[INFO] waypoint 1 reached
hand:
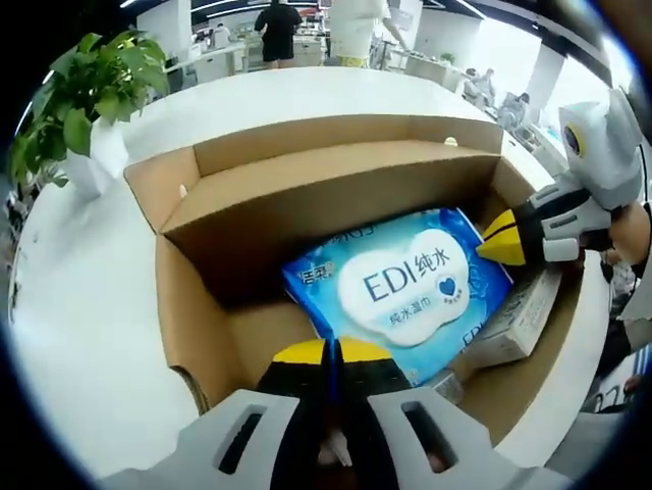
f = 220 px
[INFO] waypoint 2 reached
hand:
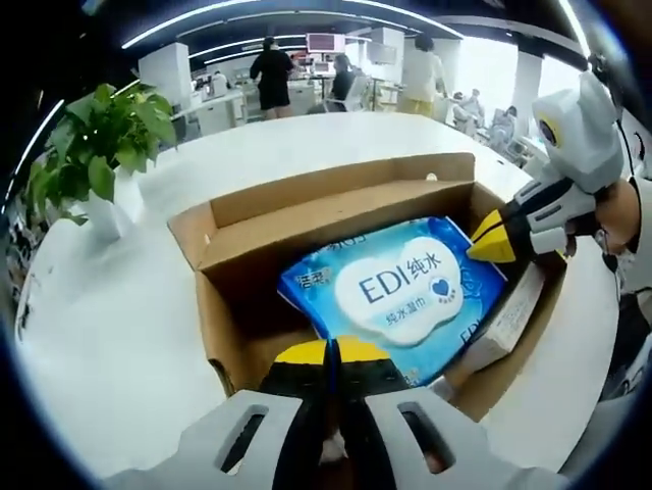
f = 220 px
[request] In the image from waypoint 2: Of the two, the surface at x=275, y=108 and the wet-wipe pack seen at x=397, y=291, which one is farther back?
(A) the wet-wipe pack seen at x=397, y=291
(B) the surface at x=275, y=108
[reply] (B) the surface at x=275, y=108
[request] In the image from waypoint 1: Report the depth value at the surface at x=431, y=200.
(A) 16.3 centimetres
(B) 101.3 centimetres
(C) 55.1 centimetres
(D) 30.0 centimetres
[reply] (A) 16.3 centimetres
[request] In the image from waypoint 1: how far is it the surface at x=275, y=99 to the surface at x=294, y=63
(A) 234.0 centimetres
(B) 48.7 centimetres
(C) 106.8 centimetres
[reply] (A) 234.0 centimetres
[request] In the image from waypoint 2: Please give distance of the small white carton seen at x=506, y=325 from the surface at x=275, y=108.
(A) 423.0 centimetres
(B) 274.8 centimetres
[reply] (B) 274.8 centimetres
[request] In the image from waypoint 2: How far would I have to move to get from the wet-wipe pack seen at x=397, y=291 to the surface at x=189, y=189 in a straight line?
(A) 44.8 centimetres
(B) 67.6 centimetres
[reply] (A) 44.8 centimetres
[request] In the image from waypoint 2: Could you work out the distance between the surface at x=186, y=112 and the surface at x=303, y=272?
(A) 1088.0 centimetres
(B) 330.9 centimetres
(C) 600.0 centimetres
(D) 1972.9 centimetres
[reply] (B) 330.9 centimetres
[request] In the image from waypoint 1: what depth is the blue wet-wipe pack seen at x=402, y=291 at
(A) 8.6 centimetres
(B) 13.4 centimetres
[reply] (B) 13.4 centimetres
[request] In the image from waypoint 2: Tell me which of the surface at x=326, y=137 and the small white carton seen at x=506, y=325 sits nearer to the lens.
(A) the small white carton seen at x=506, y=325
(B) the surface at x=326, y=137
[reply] (A) the small white carton seen at x=506, y=325
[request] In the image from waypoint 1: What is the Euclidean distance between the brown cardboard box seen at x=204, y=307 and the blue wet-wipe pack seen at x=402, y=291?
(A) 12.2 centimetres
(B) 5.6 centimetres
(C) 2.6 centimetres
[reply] (A) 12.2 centimetres
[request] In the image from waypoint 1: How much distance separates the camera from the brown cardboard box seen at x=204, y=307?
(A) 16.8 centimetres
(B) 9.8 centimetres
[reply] (B) 9.8 centimetres
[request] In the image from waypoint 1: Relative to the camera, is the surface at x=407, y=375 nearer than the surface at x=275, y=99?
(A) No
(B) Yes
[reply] (B) Yes
